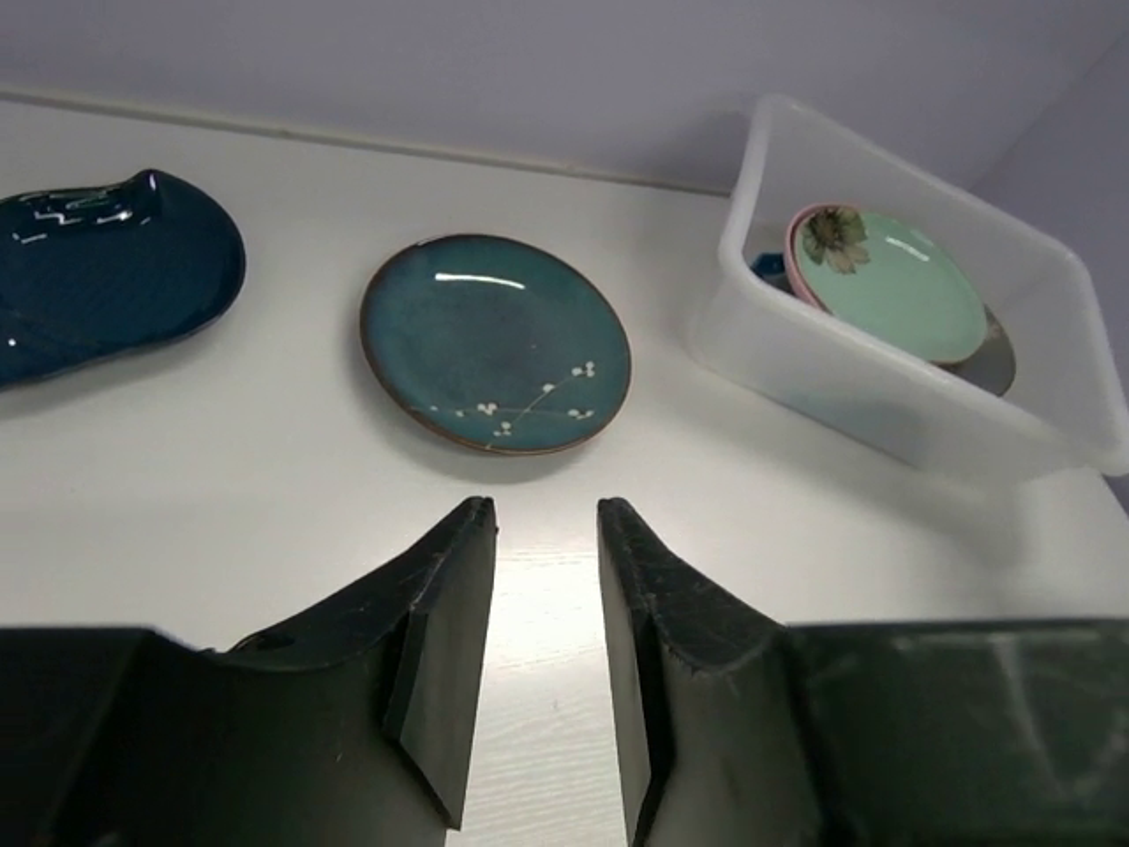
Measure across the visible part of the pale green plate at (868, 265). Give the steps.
Physical size ≈ 20.0 cm
Edges: (792, 233), (986, 327)
Size in pixels = sqrt((986 - 792)^2 + (327 - 233)^2) = 216 px
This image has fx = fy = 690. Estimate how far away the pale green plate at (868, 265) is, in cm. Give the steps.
Distance from the camera = focal length * physical size / size in pixels = 690 * 20.0 / 216 = 63.9 cm
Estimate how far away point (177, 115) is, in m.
0.577
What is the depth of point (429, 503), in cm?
46.6
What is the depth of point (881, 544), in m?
0.581
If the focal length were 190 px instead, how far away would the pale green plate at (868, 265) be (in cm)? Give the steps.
Distance from the camera = focal length * physical size / size in pixels = 190 * 20.0 / 216 = 17.6 cm
